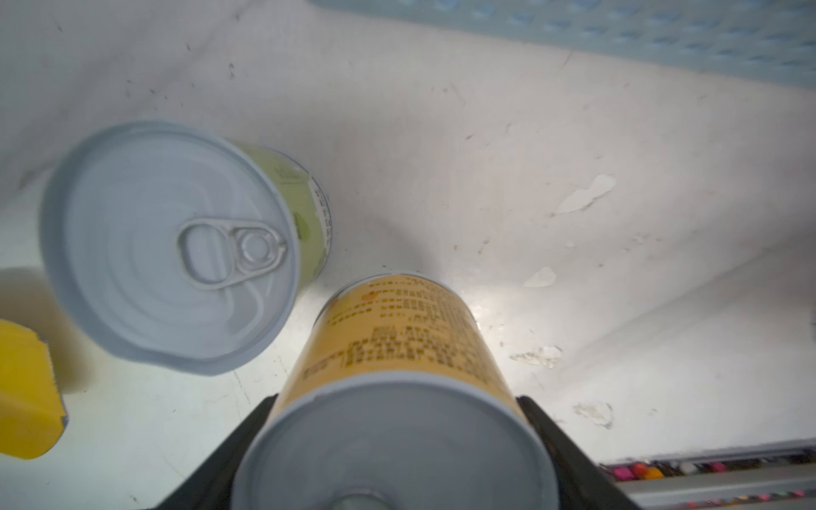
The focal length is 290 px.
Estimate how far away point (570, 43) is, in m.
0.134
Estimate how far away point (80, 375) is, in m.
0.157
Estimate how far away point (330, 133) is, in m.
0.138
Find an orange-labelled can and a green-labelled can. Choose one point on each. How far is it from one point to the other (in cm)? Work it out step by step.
Orange-labelled can: at (398, 336), depth ≈ 7.2 cm
Green-labelled can: at (168, 247), depth ≈ 8.7 cm
Difference in the image plane ≈ 7.3 cm
Depth difference = 8.7 - 7.2 = 1.5 cm
Distance = √(difference in the image plane² + depth difference²) = √(7.3² + 1.5²) = 7.5 cm
